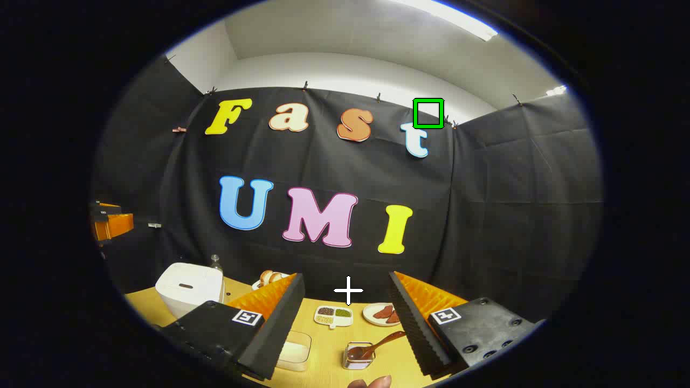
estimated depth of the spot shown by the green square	1052 mm.
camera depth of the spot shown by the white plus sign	817 mm.
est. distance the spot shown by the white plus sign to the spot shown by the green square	1451 mm.
